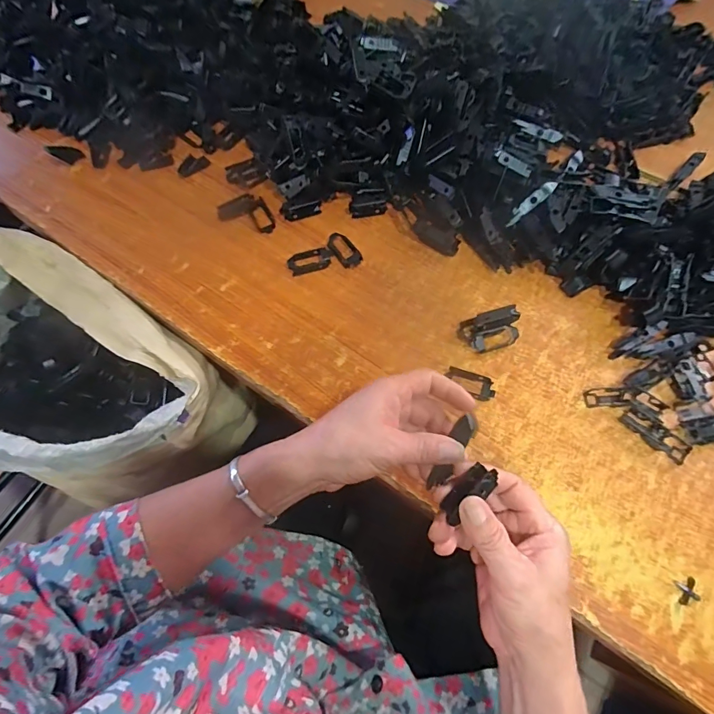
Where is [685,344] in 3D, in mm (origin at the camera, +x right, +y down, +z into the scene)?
(325, -12, 411)

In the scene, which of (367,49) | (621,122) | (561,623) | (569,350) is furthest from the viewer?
(621,122)

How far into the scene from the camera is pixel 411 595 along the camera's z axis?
90.4 centimetres

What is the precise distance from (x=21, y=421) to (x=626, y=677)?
3.517 feet

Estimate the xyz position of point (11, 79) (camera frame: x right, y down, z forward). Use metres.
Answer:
(-0.486, -0.392, 0.585)

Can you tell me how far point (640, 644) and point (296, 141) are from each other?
0.575 metres

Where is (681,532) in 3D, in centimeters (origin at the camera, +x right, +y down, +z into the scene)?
(28.1, 15.2, 36.0)

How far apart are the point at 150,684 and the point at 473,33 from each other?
30.53 inches

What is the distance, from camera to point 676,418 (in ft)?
1.310

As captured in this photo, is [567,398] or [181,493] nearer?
[181,493]

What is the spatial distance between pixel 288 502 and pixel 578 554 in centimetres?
25.1

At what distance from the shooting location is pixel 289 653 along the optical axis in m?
0.305

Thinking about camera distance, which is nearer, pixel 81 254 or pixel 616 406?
pixel 616 406

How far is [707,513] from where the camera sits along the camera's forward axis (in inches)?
14.44

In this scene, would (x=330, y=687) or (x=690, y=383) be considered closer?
(x=330, y=687)

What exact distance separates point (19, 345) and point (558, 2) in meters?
0.945

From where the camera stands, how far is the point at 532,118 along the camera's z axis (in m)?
0.532

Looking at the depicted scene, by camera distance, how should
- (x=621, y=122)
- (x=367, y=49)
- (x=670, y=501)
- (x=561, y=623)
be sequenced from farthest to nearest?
(x=621, y=122)
(x=367, y=49)
(x=670, y=501)
(x=561, y=623)

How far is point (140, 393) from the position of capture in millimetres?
495

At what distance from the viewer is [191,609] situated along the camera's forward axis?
0.390 metres

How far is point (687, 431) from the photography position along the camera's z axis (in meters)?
0.391

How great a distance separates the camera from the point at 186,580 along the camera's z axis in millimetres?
305

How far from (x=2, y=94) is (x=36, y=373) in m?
0.401
